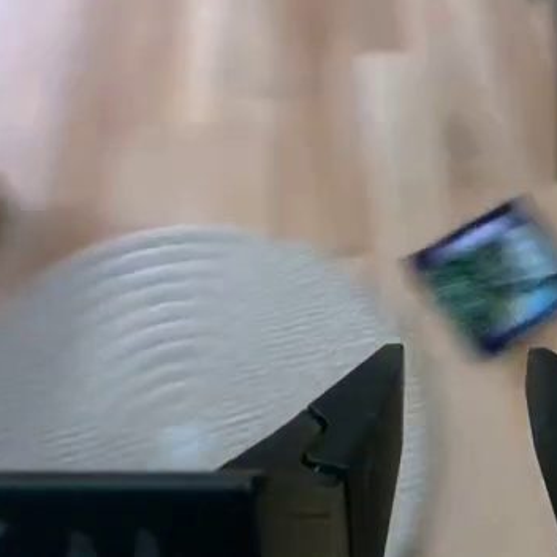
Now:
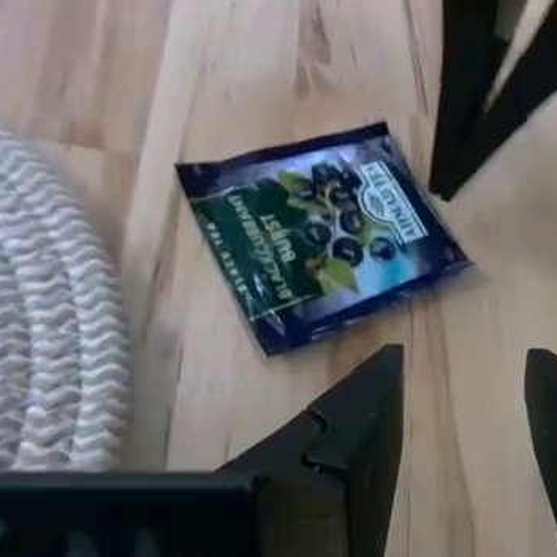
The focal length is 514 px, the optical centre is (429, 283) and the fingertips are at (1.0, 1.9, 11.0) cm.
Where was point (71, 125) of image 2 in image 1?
[339, 247]
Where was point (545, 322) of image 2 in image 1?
out of view
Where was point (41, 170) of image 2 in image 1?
[338, 280]
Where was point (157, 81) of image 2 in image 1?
[372, 204]
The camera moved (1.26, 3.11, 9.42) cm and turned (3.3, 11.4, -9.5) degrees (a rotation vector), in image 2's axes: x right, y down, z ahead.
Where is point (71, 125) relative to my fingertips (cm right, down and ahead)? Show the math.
In image 1: (339, 247)
Lens distortion: small
Without the rotation = (339, 247) rotated by (-3.3, -11.4, 9.5) degrees = (234, 252)
Parallax in x = 234 - 71 = 163 px
Pixels from centre = 234 - 429 = -195 px
Depth = (focal length × move right - pixels from centre × move ahead) / parallax = (514 × 1.26 - (-195) × 9.42) / 163 = (647.64 - (-1836.9)) / 163 = 2484.54 / 163 = 15.2 cm
Right of the camera ≈ -10.7 cm
Down from the camera ≈ -4.8 cm
Offset = (right, down, depth) - fingertips = (-10.7, -4.8, 15.2) - (1.0, 1.9, 11.0) = (-11.7, -6.7, 4.2) cm
Between the fingers? no
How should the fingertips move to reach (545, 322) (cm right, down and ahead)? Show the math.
In image 1: out of view, so can't triangulate
Estimated depth ≈ 18.5 cm
Right of the camera = (x - centre x) × depth / focal length = (545 - 429) × 18.5 / 514 = 4.2 cm
Down from the camera = (y - centre y) × depth / focal length = (322 - 283) × 18.5 / 514 = 1.4 cm
Offset = (right, down, depth) - fingertips = (4.2, 1.4, 18.5) - (1.0, 1.9, 11.0) = (3.2, -0.5, 7.5) cm
Between the fingers? no
